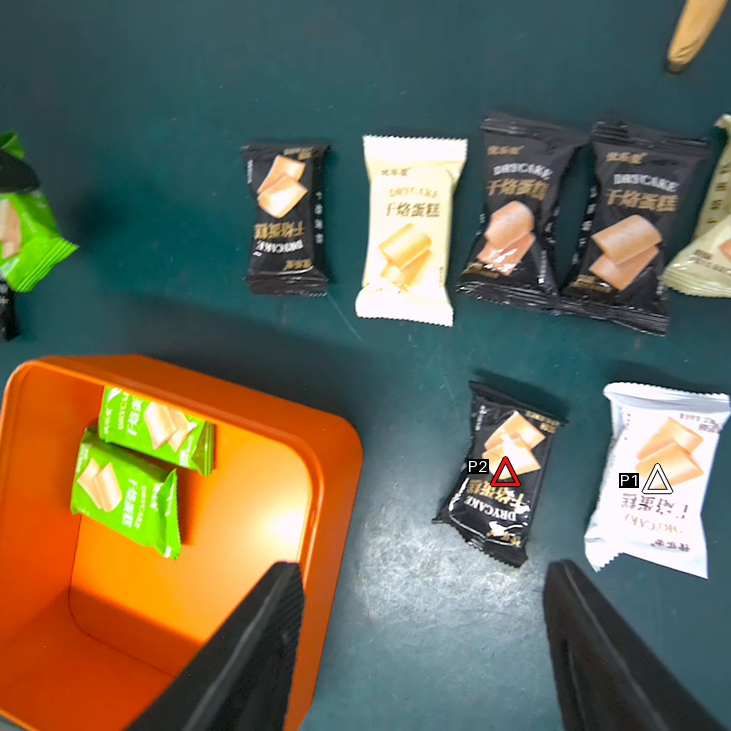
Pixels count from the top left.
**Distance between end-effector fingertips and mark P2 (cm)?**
12.8 centimeters

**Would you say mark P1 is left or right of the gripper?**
Right

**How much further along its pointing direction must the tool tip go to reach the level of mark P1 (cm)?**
9.3 centimeters

